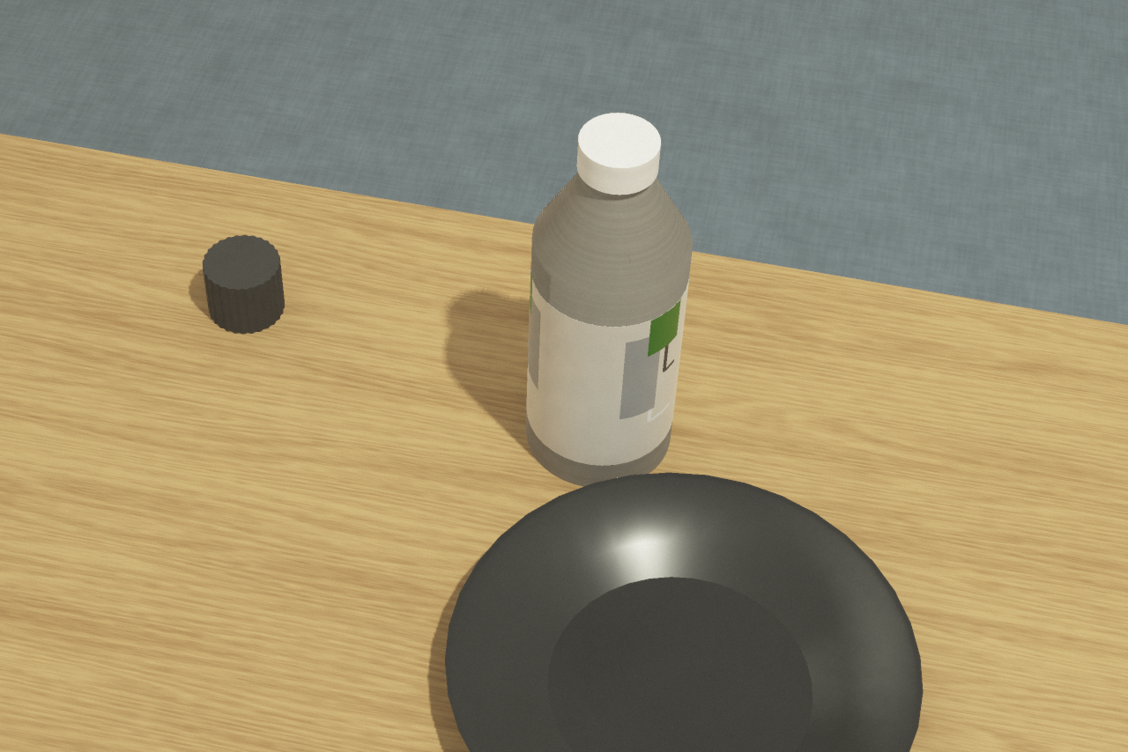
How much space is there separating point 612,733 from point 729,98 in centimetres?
160.5

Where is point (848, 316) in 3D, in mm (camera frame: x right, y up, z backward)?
(128, 27, -890)

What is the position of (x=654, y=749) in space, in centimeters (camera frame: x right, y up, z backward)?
(3.3, -13.9, -73.4)

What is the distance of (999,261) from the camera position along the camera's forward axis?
2.107 m

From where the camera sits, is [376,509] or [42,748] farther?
[376,509]

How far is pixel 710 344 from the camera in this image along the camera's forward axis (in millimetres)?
876

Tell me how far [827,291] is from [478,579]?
0.237 meters

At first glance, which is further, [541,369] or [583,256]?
[541,369]

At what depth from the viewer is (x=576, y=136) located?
2.215 m

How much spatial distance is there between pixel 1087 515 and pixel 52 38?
1.745 meters

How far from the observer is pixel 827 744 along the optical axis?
733 millimetres

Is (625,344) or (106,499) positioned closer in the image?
(625,344)

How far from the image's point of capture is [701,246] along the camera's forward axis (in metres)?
2.106

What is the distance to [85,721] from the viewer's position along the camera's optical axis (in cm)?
73.8

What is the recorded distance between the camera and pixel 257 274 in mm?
856

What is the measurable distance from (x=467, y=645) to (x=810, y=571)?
14.0cm

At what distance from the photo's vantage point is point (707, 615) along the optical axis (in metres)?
0.775
